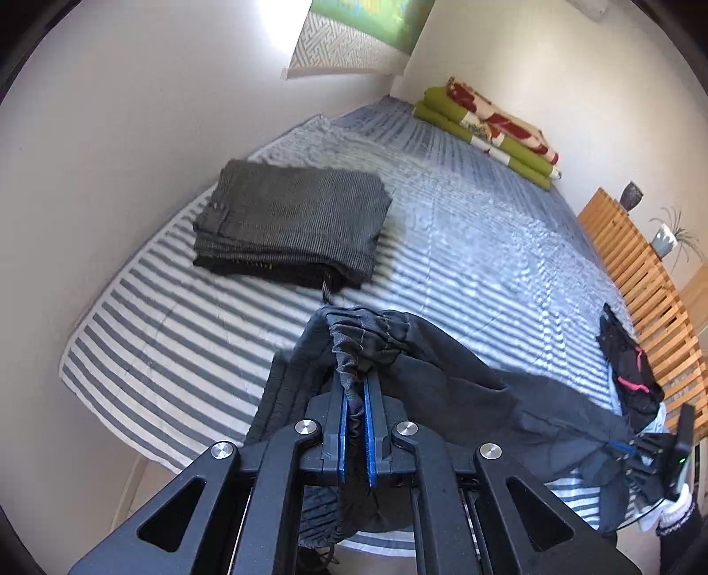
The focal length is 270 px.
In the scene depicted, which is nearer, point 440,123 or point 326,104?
point 326,104

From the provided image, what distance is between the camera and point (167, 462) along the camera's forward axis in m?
0.197

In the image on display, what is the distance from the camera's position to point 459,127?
46.64 inches

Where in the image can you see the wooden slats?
(642, 274)

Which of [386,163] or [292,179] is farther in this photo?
[386,163]

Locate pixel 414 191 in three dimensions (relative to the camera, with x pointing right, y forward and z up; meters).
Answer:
(0.152, 0.633, 0.270)

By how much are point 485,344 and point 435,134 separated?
1.168 metres

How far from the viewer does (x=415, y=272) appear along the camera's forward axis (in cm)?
45.1

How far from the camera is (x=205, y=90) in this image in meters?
0.301

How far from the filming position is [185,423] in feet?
0.751

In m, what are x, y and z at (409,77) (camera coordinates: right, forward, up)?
(0.372, 1.350, 1.492)

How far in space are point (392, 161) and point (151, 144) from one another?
24.69 inches

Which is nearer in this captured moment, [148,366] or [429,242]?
[148,366]

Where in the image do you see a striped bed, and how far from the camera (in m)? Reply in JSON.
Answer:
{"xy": [465, 248], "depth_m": 0.544}

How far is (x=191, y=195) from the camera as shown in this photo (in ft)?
1.384

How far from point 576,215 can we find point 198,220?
205.0 centimetres

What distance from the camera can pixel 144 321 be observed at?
27.6 centimetres

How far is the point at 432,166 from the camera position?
30.67 inches

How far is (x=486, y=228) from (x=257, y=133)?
617 millimetres
